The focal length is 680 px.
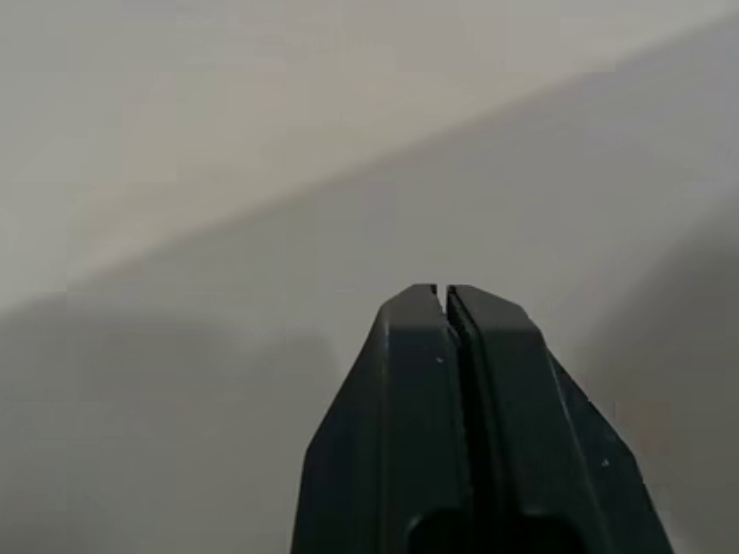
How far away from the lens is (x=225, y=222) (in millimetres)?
175

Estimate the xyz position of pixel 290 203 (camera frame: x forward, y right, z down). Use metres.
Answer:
(0.185, -0.021, -0.020)

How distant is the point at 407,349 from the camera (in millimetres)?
74

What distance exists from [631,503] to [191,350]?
0.330 feet

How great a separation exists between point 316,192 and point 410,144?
0.042m

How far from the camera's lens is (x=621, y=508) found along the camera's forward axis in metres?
0.060

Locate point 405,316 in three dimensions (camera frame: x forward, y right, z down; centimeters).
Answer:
(8.0, 0.4, 0.5)

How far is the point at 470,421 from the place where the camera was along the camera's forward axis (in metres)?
0.070

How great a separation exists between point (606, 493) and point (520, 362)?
0.016 metres

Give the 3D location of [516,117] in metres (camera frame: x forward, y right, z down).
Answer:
(0.239, 0.053, -0.057)

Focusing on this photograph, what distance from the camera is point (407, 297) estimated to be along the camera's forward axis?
0.284 ft

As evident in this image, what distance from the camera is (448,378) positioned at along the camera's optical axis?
7.0 centimetres

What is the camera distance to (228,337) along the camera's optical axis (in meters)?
0.145

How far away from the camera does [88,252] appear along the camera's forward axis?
15.9cm

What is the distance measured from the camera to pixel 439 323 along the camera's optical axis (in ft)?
0.256
